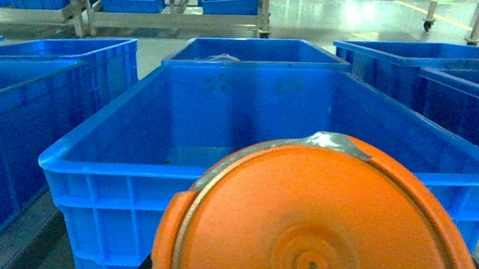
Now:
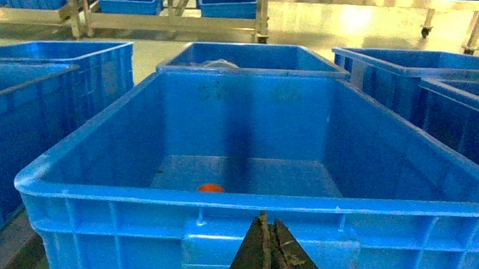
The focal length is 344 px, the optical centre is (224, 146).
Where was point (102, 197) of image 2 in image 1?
[120, 172]
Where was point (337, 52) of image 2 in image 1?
[338, 45]
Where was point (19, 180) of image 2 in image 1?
[43, 159]
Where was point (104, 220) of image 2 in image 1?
[121, 196]
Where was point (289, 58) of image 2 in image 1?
[291, 51]
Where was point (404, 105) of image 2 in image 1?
[404, 94]
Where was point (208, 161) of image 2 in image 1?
[213, 151]
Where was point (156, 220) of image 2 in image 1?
[169, 194]
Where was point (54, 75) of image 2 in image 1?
[64, 70]
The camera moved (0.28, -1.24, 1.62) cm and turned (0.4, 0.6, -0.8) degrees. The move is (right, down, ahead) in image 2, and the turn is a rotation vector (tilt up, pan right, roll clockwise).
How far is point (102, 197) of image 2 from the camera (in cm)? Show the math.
Same point in image 1: (120, 172)
Lens distortion: small
With the camera's turn undone = (120, 172) rotated by (-0.4, -0.6, 0.8) degrees = (116, 173)
Disparity in y = 173 - 197 = -24 px
Pixels from centre = 173 - 146 = 27 px
Depth = (focal length · move down - pixels from centre · move ahead) / disparity = (344 · (-1.24) - 27 · 1.62) / (-24) = (-426.56 - 43.74) / (-24) = -470.3 / (-24) = 19.6 cm
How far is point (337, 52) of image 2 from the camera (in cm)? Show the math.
Same point in image 1: (338, 45)
Lens distortion: small
With the camera's turn undone = (338, 45) rotated by (-0.4, -0.6, 0.8) degrees = (335, 50)
Disparity in x = 335 - 337 = -2 px, too small to triangulate
Estimated depth ≈ 98.8 cm
